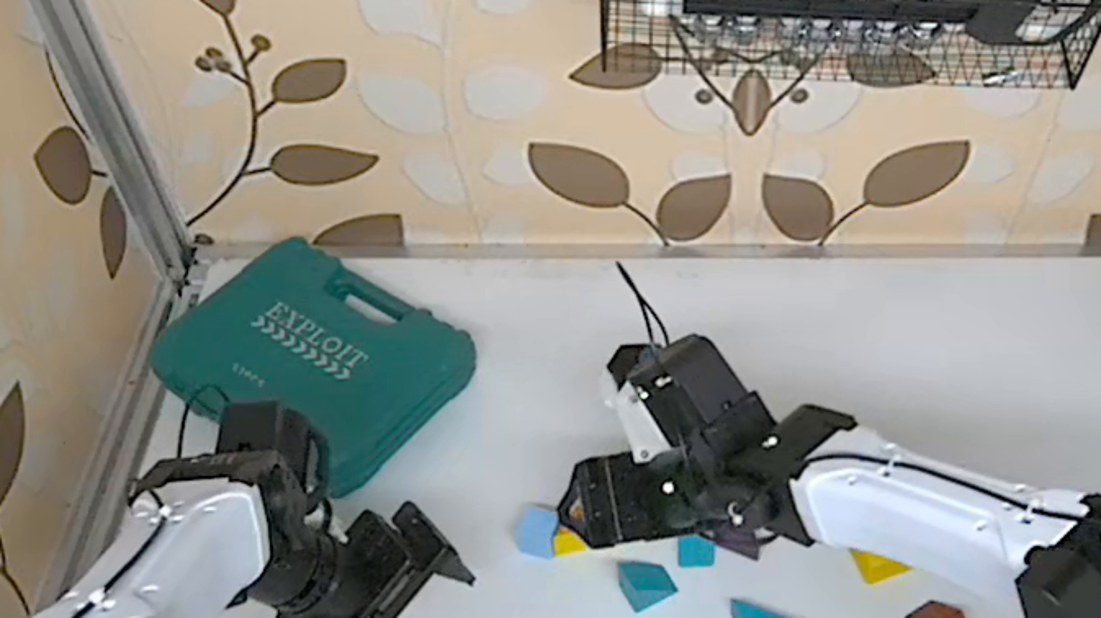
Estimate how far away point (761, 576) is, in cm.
100.0
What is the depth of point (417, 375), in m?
1.083
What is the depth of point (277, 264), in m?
1.168
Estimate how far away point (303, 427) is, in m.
0.808
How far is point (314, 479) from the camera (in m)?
0.805
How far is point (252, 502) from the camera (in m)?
0.654
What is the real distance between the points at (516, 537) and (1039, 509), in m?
0.525
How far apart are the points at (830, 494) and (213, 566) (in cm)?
33.4
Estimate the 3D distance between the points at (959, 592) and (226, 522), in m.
0.390
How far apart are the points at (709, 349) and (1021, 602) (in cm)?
29.1
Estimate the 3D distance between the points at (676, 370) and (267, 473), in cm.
25.8
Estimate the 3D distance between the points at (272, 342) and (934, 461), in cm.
66.7
